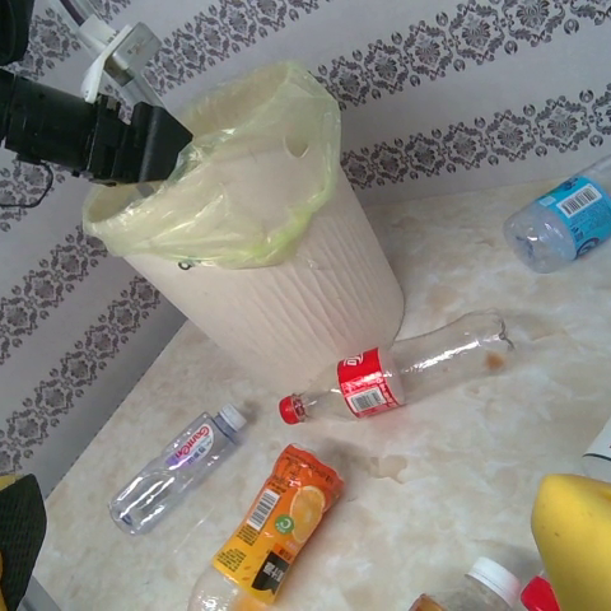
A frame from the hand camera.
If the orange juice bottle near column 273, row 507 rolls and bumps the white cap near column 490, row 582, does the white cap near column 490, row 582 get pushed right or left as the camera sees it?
right

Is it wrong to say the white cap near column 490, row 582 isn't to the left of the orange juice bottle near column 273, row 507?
no

